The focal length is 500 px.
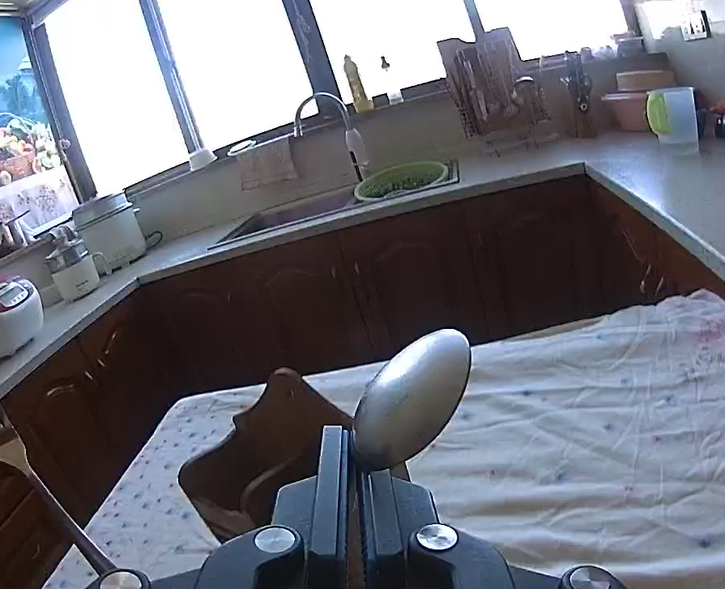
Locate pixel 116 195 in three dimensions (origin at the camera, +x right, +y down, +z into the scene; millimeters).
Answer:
(-996, -409, 1829)

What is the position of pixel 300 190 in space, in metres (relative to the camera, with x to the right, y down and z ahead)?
(-0.241, -0.404, 1.907)

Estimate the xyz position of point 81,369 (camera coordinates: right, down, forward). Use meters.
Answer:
(-0.800, 0.208, 1.252)

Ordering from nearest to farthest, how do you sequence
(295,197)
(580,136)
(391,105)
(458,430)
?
(458,430), (580,136), (391,105), (295,197)

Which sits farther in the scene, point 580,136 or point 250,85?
point 250,85

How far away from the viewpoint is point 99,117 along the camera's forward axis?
2.133m

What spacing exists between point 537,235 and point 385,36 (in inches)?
42.78

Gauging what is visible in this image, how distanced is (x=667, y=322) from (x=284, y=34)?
1.903 meters

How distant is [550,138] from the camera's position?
1549mm

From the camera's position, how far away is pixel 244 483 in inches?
13.36

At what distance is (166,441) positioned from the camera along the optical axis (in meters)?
0.625

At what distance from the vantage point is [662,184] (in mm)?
839

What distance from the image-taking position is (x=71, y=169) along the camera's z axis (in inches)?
85.64

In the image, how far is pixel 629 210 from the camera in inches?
35.78

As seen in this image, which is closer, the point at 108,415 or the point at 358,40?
the point at 108,415

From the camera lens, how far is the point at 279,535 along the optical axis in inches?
3.08

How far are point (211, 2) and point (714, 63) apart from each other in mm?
1979

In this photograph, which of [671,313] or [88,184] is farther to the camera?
[88,184]

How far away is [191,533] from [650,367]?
507 millimetres

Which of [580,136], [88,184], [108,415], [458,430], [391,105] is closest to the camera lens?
[458,430]

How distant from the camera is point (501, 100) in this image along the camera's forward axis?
4.880 ft

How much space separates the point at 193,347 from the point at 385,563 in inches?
66.10

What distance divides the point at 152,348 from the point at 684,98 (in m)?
1.737
